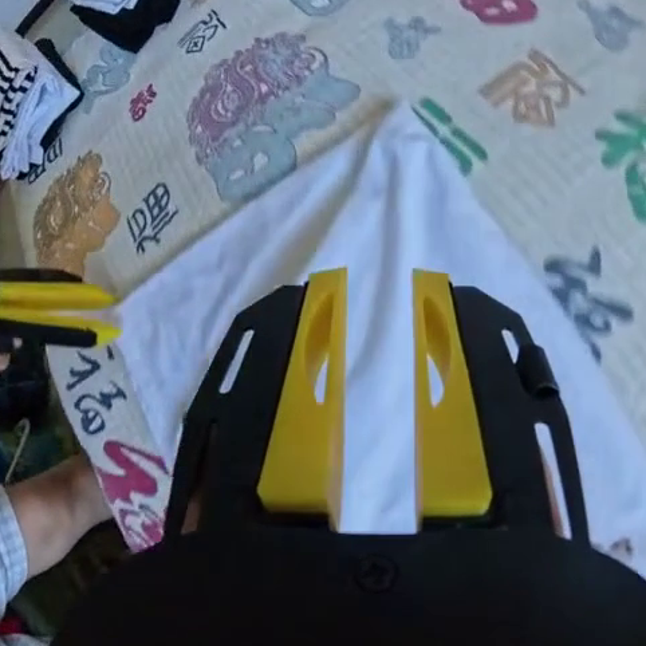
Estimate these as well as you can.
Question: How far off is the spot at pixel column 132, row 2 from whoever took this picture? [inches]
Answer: around 14.2 in

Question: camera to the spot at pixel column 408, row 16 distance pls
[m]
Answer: around 0.275 m

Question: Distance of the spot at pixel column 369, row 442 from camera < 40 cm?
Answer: yep

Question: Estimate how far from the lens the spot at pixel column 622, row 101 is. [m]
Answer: around 0.205 m

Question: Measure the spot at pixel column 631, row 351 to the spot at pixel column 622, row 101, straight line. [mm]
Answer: around 204 mm

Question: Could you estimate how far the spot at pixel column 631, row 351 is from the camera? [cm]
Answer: around 20.5 cm

